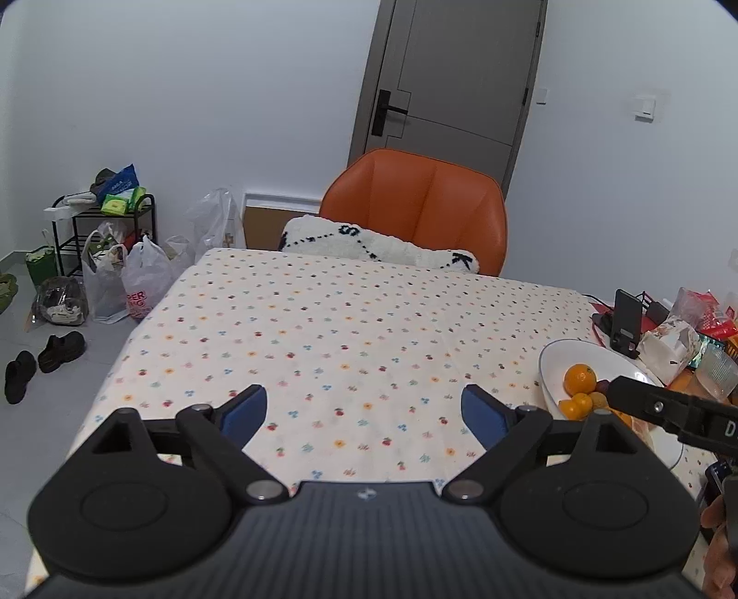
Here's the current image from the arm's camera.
| depth reading for the spot at (127, 395) | 23.2 centimetres |
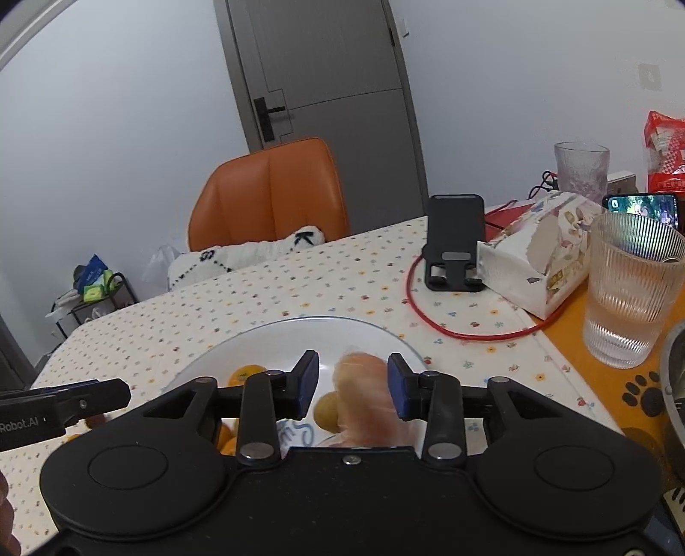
| depth reading for the spot at (502, 503) | 3.9 centimetres |
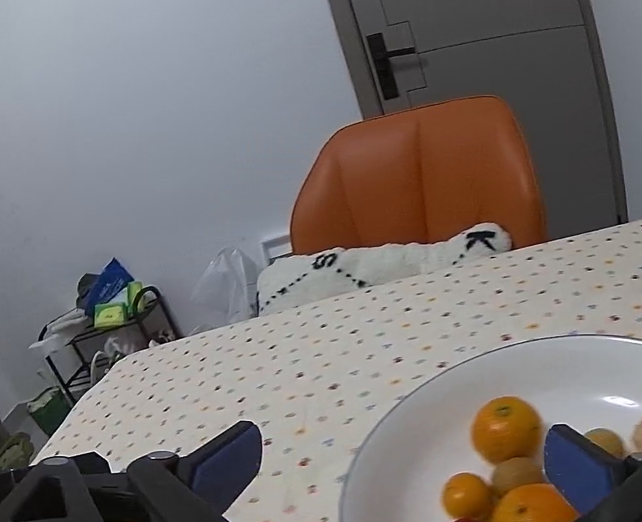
| depth reading for the spot at (612, 85) | 142.5 centimetres |
